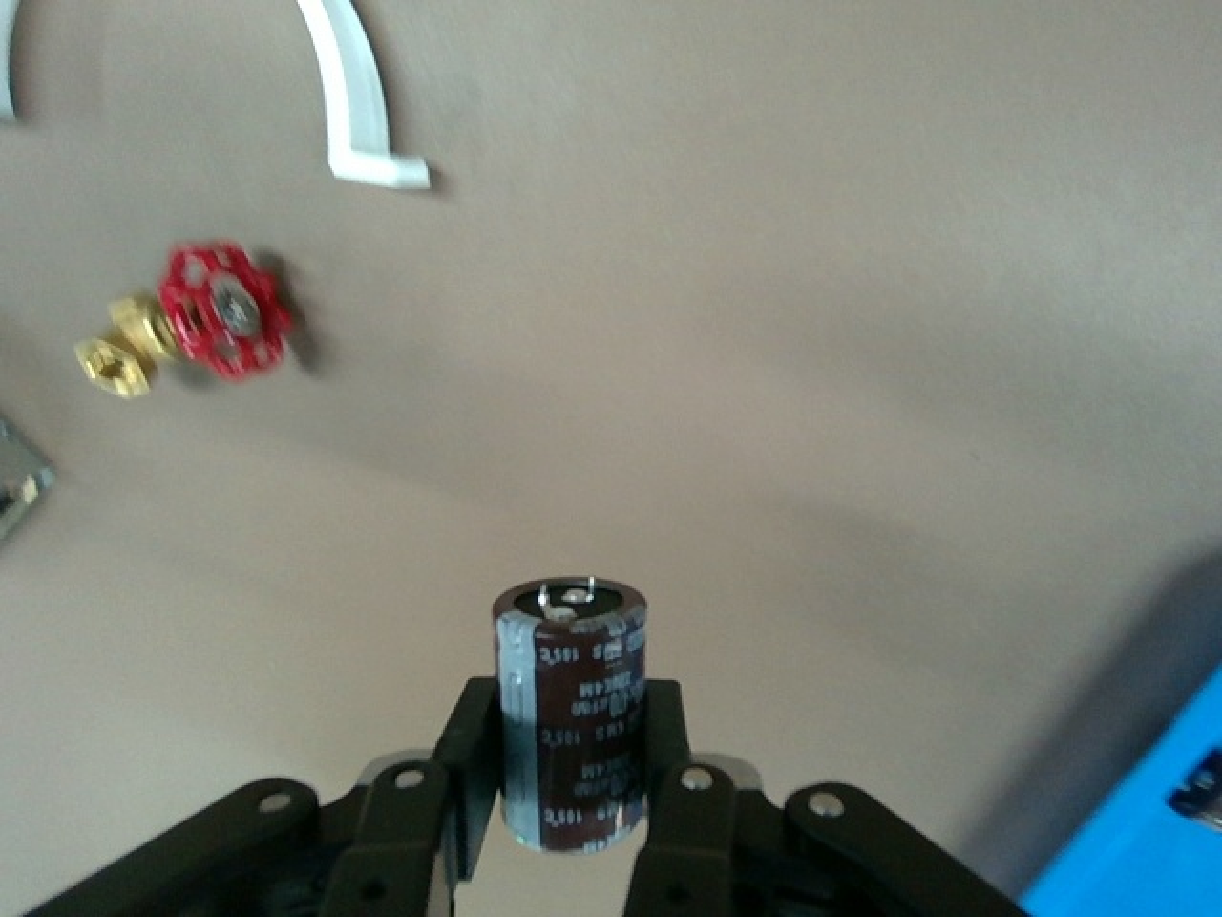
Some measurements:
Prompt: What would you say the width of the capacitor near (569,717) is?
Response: Around 2.7 cm.

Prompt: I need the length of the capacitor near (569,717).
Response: Around 5.1 cm.

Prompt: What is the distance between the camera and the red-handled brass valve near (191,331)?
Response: Around 25.7 cm.

